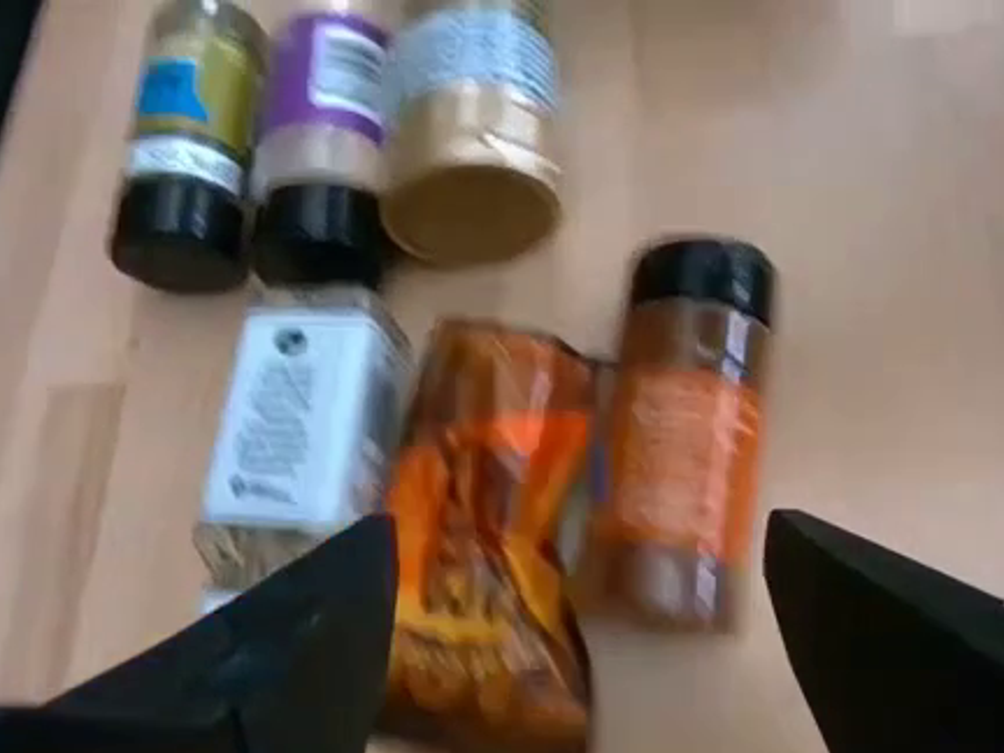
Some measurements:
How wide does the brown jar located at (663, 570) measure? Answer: 1.6 in
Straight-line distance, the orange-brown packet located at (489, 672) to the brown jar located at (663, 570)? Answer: 2.2 in
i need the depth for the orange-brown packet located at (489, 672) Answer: 8.1 in
